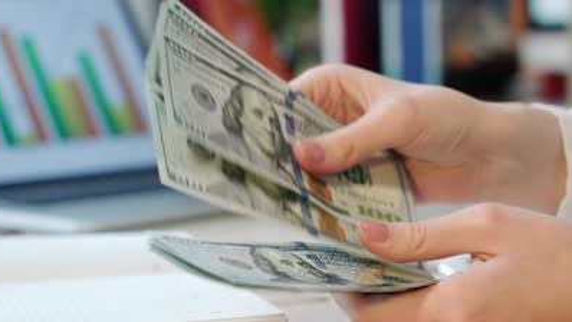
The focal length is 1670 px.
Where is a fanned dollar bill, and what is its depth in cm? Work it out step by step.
Position in the image: (289, 266)
Edge pixels: (151, 246), (433, 281)
Size in pixels = √((433 − 151)² + (281 − 246)²) = 284 px
Physical size ≈ 14.0 cm
Distance from the camera = focal length × physical size ÷ size in pixels = 1670 × 14.0 ÷ 284 = 82.3 cm
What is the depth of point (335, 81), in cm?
103.1
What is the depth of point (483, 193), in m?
1.066
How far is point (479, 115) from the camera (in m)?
1.013
